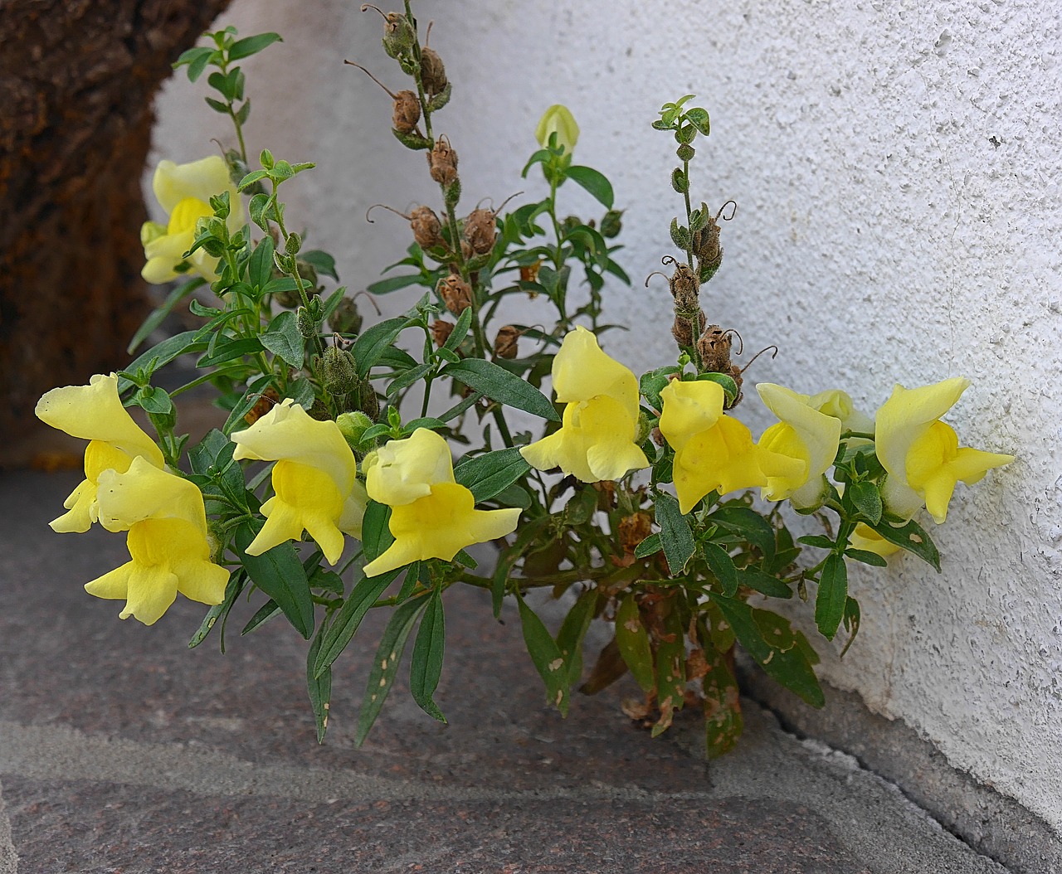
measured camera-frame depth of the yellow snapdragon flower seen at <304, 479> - 32 centimeters.
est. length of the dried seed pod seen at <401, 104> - 2 centimeters.
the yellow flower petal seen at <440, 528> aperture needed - 3 centimeters.
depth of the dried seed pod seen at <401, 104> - 37 centimeters.
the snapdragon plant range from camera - 35 centimeters.
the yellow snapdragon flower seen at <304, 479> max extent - 3 centimeters.
